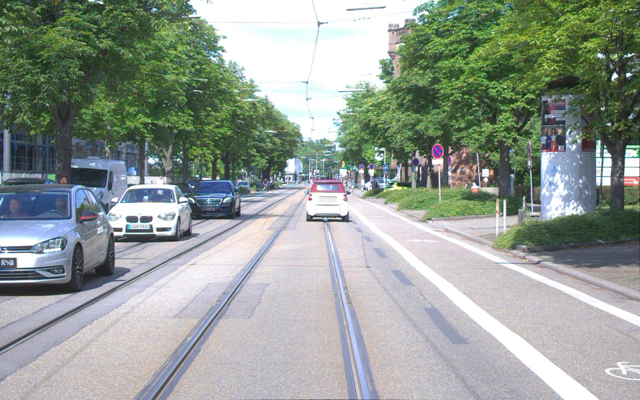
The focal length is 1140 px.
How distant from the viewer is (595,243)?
26.3m

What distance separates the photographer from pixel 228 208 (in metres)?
44.4

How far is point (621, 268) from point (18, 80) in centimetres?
2176

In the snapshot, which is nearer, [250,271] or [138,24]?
[250,271]

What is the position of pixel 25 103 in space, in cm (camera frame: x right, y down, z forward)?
(-921, -291, 3594)

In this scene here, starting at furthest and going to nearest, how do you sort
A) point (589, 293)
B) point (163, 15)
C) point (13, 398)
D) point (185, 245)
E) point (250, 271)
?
point (163, 15) > point (185, 245) > point (250, 271) > point (589, 293) > point (13, 398)

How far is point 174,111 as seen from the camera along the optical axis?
2337 inches

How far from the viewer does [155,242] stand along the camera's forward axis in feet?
88.9

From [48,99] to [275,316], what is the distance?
24.8 metres

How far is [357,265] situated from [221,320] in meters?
8.11

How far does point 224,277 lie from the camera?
1747cm

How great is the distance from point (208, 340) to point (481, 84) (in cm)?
3443

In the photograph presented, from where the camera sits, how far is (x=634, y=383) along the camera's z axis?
879 cm

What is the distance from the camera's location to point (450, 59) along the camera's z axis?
4705cm

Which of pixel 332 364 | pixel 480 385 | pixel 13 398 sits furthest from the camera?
pixel 332 364

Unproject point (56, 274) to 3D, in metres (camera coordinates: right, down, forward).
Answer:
(-3.37, 1.00, 14.73)

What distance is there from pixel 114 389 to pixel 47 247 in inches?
278

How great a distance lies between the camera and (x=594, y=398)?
8.10m

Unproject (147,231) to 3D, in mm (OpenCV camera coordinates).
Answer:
(-4132, 862, 27738)

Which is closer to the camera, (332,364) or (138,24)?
(332,364)

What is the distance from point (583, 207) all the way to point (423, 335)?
21.5 metres

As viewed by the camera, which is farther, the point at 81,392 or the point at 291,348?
the point at 291,348

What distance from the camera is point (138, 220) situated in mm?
27753
